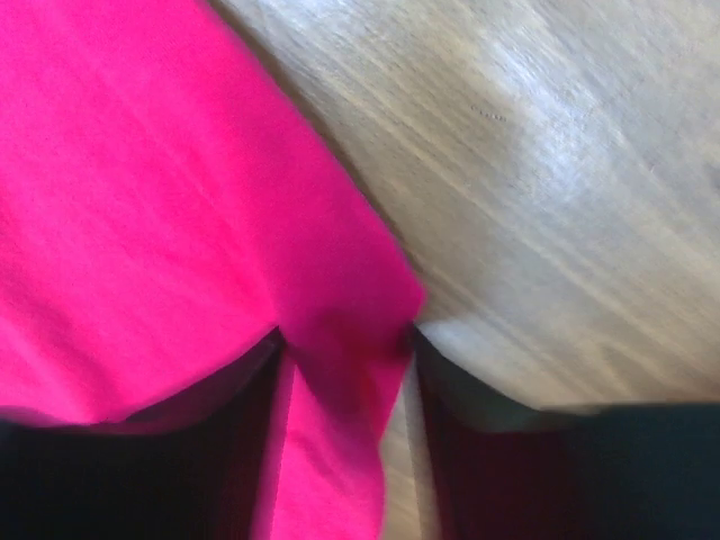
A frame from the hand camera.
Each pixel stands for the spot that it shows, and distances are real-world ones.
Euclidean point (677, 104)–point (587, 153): 1.0 inches.
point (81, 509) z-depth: 1.6 inches.
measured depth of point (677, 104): 4.6 inches.
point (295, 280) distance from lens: 5.7 inches.
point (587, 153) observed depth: 4.9 inches.
